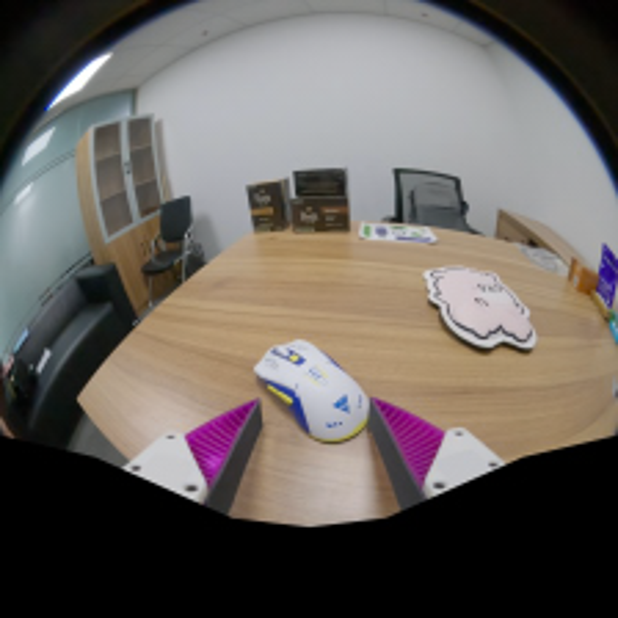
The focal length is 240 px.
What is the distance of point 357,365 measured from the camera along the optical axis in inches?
9.78

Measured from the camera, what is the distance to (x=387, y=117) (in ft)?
3.905

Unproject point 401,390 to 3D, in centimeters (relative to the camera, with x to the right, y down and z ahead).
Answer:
(9.0, 8.0, 21.5)

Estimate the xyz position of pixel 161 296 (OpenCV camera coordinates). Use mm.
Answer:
(-1401, -111, 1976)

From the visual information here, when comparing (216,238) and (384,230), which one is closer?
(384,230)

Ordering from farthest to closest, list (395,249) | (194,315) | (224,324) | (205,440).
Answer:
(395,249)
(194,315)
(224,324)
(205,440)

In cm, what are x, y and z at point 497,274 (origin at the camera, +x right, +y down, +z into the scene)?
(39.6, -7.1, 38.6)

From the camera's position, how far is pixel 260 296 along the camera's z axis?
0.378 meters

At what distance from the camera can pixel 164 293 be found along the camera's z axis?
200.6cm

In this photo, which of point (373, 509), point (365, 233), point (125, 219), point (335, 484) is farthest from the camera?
point (125, 219)

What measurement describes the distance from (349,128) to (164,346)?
174.4 cm

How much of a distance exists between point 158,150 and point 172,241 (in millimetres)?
1033

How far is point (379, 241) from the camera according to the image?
539mm

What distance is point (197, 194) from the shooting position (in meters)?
1.932

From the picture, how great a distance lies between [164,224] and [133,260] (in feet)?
1.413

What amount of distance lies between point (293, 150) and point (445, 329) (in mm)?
1770

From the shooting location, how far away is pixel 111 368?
0.259 m

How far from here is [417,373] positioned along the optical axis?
0.750 feet

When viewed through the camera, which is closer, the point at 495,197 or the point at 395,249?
the point at 395,249

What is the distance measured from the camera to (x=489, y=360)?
22.3cm

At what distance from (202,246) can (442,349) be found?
245.1 centimetres

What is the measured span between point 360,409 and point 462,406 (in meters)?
0.107

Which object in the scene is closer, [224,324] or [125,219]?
[224,324]
